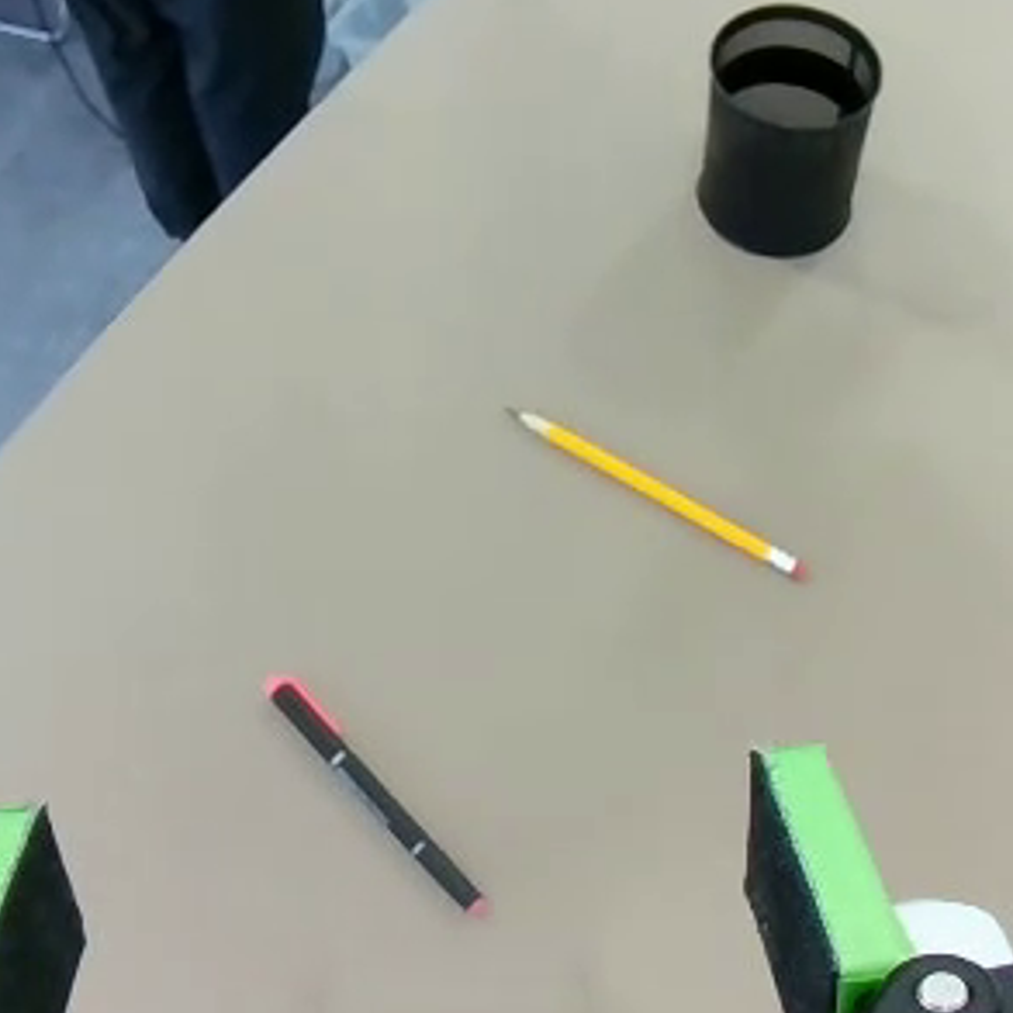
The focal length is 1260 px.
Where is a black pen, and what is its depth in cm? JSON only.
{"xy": [375, 793], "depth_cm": 51.4}
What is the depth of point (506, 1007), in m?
0.47
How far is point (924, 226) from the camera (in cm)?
61.4
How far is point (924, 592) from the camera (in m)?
0.53
